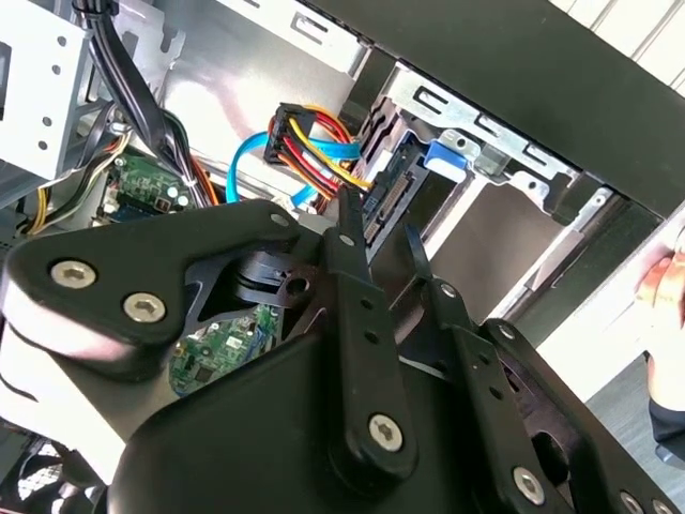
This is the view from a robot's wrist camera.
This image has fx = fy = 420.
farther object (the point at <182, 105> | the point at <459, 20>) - The point at <182, 105>.
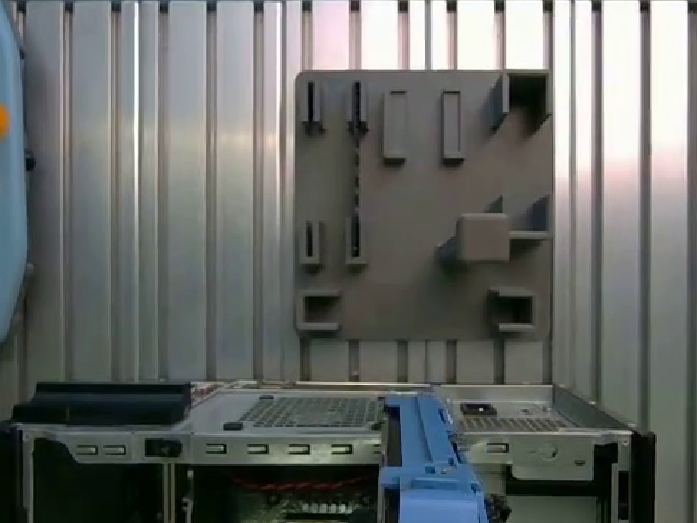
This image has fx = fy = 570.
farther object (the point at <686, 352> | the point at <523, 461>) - The point at <686, 352>.
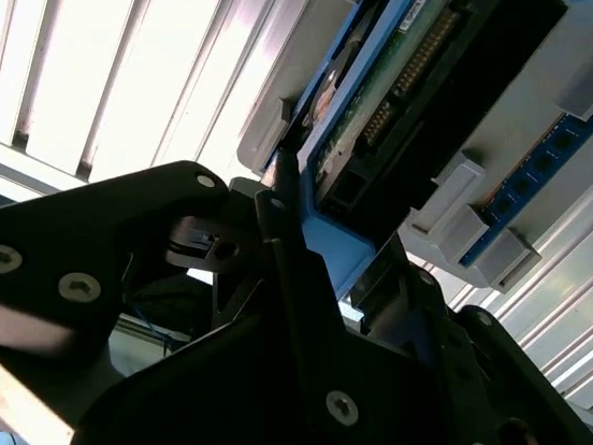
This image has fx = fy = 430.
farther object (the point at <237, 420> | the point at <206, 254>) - The point at <206, 254>.
